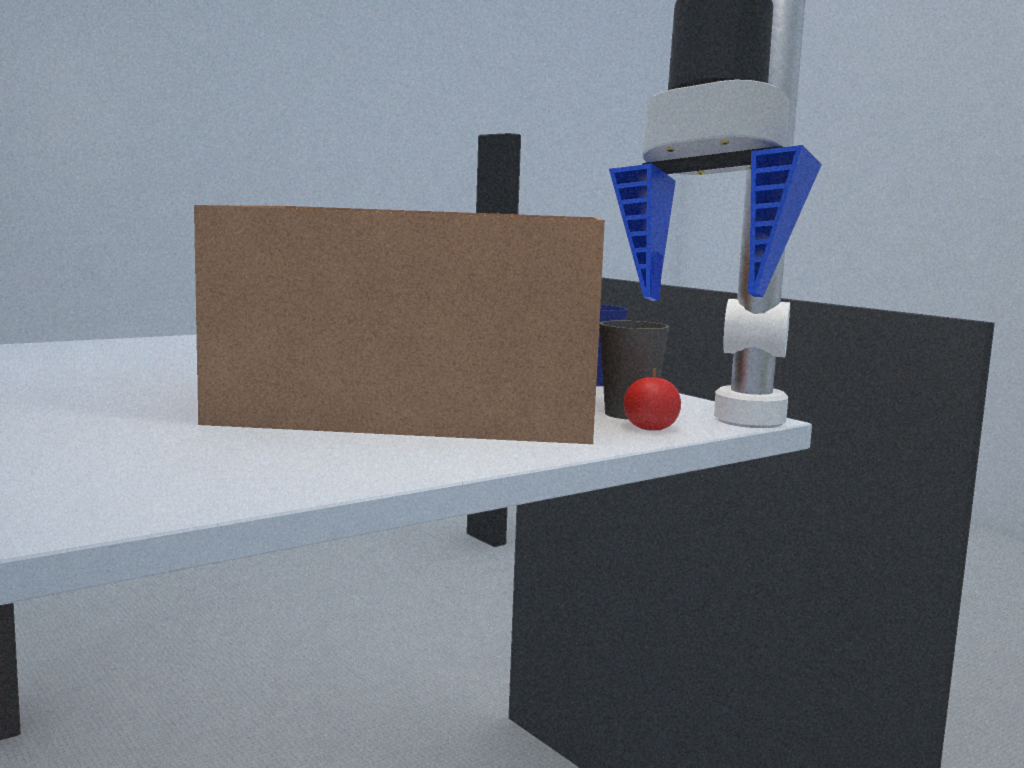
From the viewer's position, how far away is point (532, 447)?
96.8cm

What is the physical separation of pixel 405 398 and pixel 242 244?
21.9 centimetres

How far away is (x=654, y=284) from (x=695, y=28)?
0.150 m

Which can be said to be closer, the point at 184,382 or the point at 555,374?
the point at 555,374

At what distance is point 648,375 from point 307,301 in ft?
1.244

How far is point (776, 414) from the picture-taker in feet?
3.584

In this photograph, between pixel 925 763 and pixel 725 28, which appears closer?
pixel 725 28

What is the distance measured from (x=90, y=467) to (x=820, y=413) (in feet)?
3.551

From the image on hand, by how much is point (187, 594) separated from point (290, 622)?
1.235 ft

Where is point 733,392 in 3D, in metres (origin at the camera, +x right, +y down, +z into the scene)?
(0.246, 0.009, 1.108)

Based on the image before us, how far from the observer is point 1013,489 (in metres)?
3.678

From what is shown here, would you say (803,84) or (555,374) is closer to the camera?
(555,374)

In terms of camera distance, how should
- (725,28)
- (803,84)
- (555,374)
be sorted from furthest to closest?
(803,84) > (555,374) > (725,28)

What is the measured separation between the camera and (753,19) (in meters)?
0.577

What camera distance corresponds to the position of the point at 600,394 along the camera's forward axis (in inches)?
49.54

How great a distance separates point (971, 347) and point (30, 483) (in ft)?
3.759

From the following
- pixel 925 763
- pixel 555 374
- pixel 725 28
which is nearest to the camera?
pixel 725 28

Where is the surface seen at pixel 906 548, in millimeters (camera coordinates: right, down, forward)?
(569, 237, 1437)

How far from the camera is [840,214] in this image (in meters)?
4.335

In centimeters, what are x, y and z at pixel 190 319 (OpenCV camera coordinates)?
(-134.2, -26.9, 416.0)

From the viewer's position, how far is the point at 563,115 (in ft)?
15.856

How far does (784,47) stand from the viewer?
1022 mm

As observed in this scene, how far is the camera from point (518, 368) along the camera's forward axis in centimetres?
98.1
